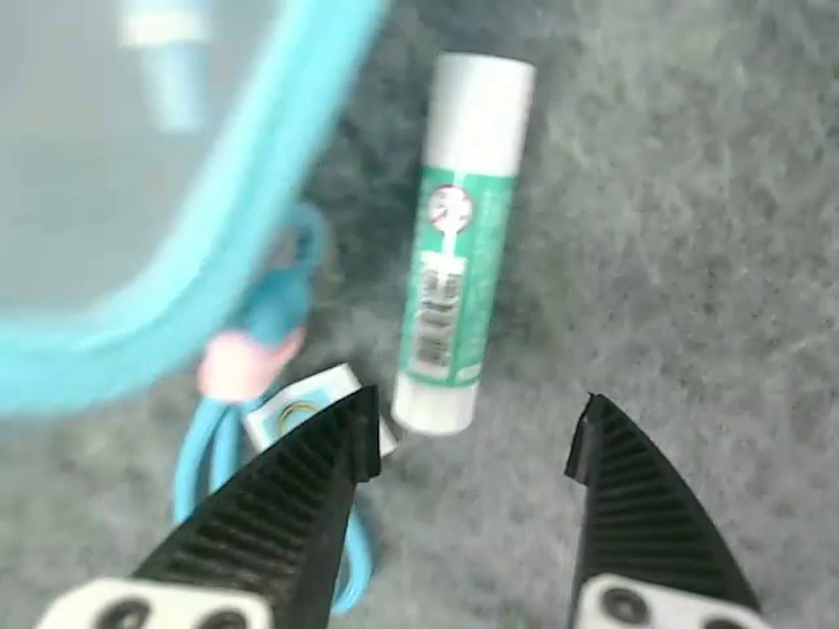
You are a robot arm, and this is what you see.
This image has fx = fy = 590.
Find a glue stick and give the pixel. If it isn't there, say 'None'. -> <462, 308>
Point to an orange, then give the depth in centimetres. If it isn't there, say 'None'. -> None
